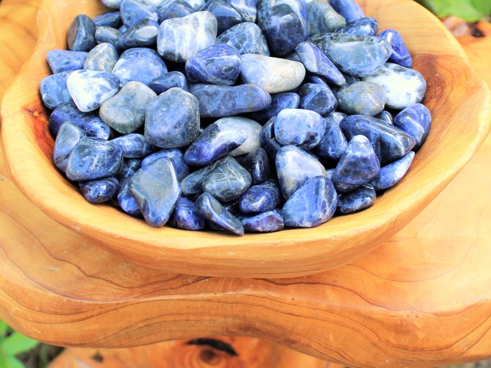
### Is the gap between the camera and the wooden pedestal stand @ (239,318) smaller than 19 cm? Return JSON.
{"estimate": false}

### Where along the depth axis is the pile of stones, counting from the camera (cm)? Return JSON.
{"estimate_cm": 39.2}

### Estimate the camera's range to the surface at (293,290). (Unit: cm) Return JSON.
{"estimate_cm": 39.8}

### Find the distance between the carved wooden bowl @ (249,250) and the camera. (Unit: cm) Return JSON.
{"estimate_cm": 33.5}

### Estimate depth: the sodalite stone @ (229,99). (Unit: cm) Return JSON.
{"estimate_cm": 39.3}

